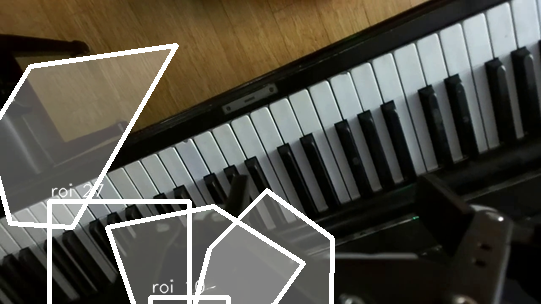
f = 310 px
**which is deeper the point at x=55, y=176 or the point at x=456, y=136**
The point at x=55, y=176 is further.

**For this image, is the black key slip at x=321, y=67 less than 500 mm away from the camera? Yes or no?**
yes

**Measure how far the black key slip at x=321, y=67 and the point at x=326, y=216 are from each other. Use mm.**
Just about 173 mm.

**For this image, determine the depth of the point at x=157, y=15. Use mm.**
Roughly 1022 mm from the viewpoint.

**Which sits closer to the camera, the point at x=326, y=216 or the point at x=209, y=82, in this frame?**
That's the point at x=326, y=216.

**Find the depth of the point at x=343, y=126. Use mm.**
It's roughly 341 mm from the lens.

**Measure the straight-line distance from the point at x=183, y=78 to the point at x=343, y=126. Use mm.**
About 855 mm, straight-line.

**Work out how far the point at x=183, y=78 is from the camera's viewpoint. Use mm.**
Estimated at 1071 mm.

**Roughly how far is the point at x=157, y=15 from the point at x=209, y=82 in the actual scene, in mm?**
They're about 267 mm apart.

